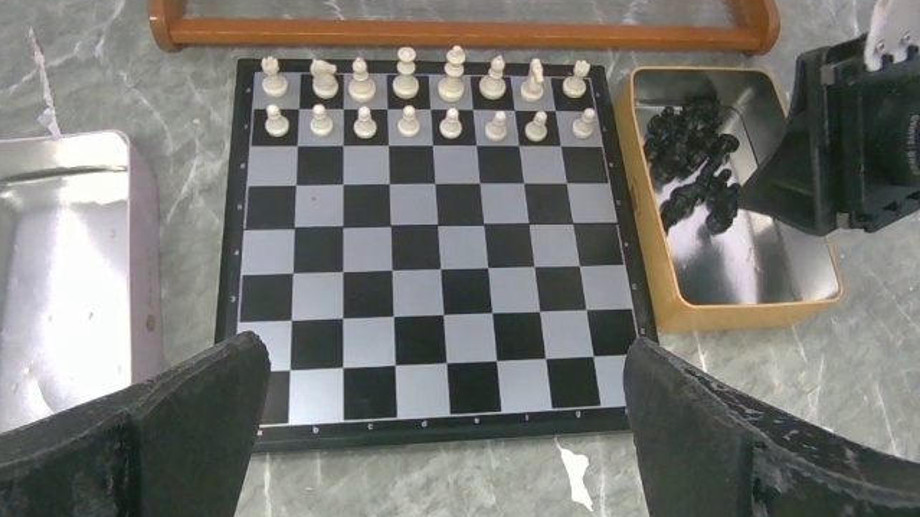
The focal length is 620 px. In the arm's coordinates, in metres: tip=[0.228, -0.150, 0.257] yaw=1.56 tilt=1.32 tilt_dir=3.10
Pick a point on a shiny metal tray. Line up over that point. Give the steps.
Shiny metal tray: at (32, 293)
Going straight down, the gripper lands at: (407, 469)
Offset right in the picture ≈ -0.244 m
Offset up in the picture ≈ 0.099 m
Picture right, in the arm's axes = (cos(yaw), sin(yaw)) = (cos(1.56), sin(1.56)) = (0.011, 1.000)
Picture up, in the arm's axes = (-sin(yaw), cos(yaw)) = (-1.000, 0.011)
Move = offset right × picture right + offset up × picture up = -0.244 × (0.011, 1.000) + 0.099 × (-1.000, 0.011) = (-0.102, -0.243) m
Goal = tip + move = (0.228, -0.150) + (-0.102, -0.243) = (0.126, -0.393) m
Length of the move = √((-0.102)² + (-0.243)²) = 0.264 m
Already lined up (within 0.02 m)? 0.264 ≥ 0.02, so no
